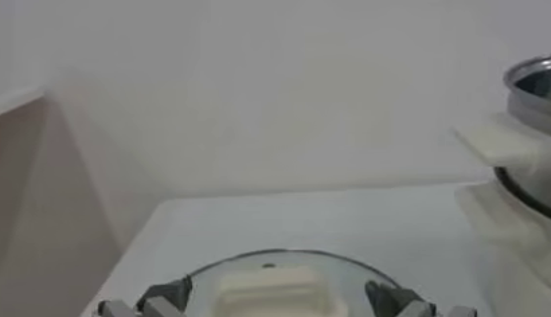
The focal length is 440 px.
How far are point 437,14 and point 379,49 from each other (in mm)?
85

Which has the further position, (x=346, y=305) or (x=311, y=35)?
(x=311, y=35)

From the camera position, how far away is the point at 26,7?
0.65 meters

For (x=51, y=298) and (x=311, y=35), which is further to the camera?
(x=51, y=298)

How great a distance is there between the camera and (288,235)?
58.1 cm

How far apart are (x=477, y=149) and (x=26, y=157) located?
710mm

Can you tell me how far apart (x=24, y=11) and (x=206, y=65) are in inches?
11.11

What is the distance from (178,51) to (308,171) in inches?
10.46

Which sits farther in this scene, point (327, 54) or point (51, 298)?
point (51, 298)

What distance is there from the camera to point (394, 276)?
1.582 feet

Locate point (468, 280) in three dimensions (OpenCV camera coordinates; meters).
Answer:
(0.203, 0.129, 0.464)

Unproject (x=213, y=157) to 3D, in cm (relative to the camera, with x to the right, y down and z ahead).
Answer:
(-10.0, 0.0, 70.4)

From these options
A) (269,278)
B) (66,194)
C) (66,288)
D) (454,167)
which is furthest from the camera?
(66,288)

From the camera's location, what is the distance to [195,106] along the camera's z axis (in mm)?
678

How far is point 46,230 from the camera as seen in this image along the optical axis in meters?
0.78

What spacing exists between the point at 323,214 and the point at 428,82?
0.24 meters

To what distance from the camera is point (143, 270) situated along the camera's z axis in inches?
21.44

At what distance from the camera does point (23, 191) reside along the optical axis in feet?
2.49

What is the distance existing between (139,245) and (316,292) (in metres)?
0.31

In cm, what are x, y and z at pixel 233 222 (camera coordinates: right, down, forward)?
(-6.1, 9.2, 63.2)

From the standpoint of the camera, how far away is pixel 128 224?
763 mm

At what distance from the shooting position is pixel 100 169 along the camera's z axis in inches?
28.76

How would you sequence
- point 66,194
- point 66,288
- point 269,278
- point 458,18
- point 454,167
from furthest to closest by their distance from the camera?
1. point 66,288
2. point 66,194
3. point 454,167
4. point 458,18
5. point 269,278
